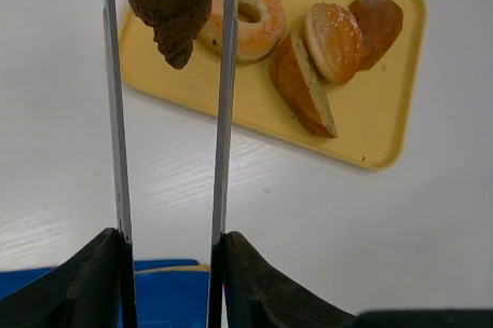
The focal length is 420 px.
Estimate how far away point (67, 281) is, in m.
0.097
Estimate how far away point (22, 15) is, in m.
0.374
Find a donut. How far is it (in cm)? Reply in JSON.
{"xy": [260, 9], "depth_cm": 38.7}
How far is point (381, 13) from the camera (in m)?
0.428
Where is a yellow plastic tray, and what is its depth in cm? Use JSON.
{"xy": [371, 108], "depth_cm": 44.0}
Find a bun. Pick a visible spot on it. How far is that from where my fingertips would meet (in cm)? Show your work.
Where the fingertips would meet: pixel (174, 236), depth ≈ 14.9 cm
Bun: pixel (330, 27), depth ≈ 38.6 cm
Ahead = object depth - fingertip depth = 38.6 - 14.9 = 23.7 cm
Right of the fingertips ≈ 13.4 cm
Down from the fingertips ≈ -16.6 cm
Distance = √(ahead² + right² + down²) = √(23.7² + 13.4² + (-16.6)²) = 31.9 cm
